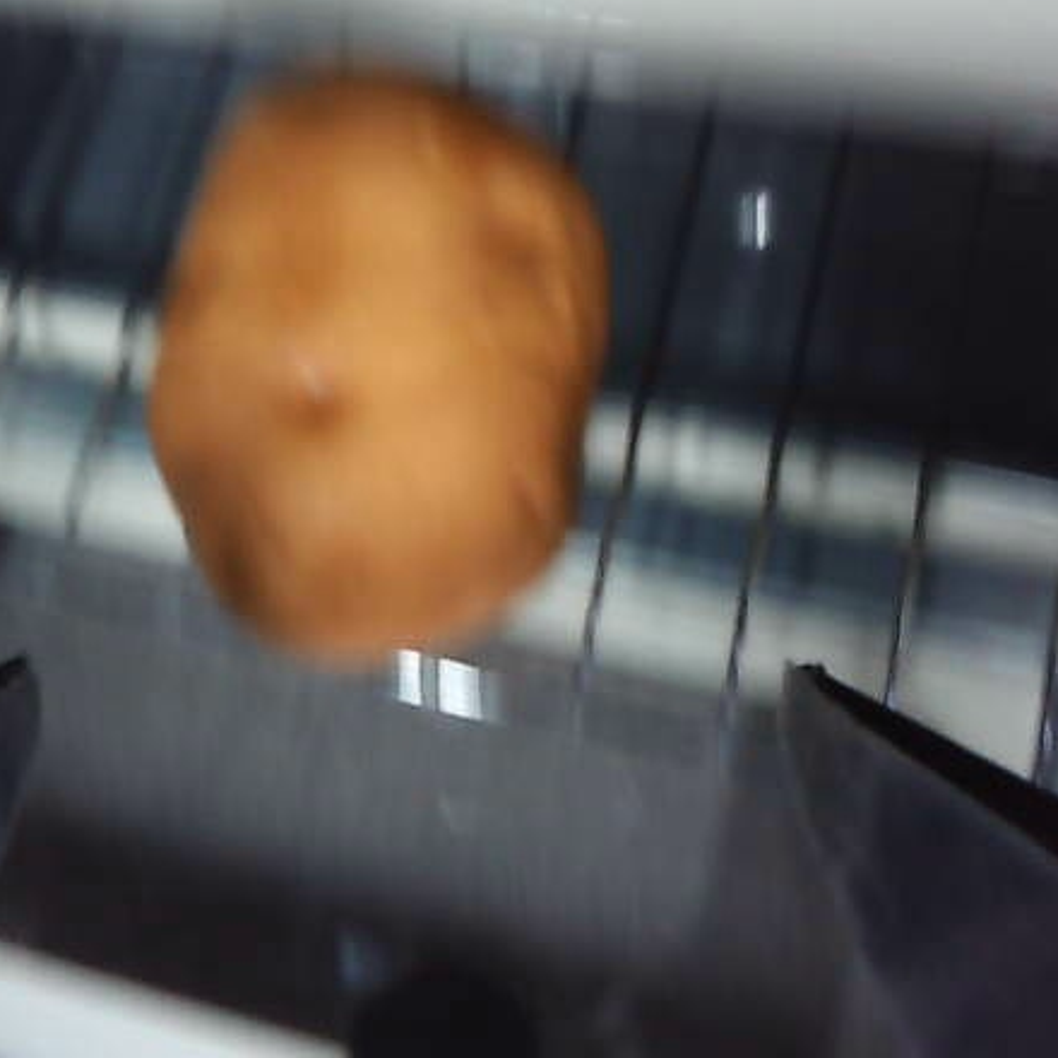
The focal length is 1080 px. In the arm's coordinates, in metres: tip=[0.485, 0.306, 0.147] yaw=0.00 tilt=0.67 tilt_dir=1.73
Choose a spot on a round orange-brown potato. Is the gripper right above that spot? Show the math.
Round orange-brown potato: pixel (388, 323)
Where the gripper would land: (491, 737)
Gap right in the image: about -0.005 m
Gap up in the image: about 0.044 m
Image right, in the arm's axes = (cos(yaw), sin(yaw)) = (cos(0.00), sin(0.00)) = (1.000, 0.000)
Image up, in the arm's axes = (-sin(yaw), cos(yaw)) = (0.000, 1.000)
Move = gap right * image right + gap up * image up = -0.005 * (1.000, 0.000) + 0.044 * (0.000, 1.000) = (-0.005, 0.044) m
Target = tip + move = (0.485, 0.306) + (-0.005, 0.044) = (0.480, 0.350) m
Length of the move = sqrt((-0.005)^2 + 0.044^2) = 0.044 m
Lined up (within 0.02 m)? 0.044 >= 0.02, so no
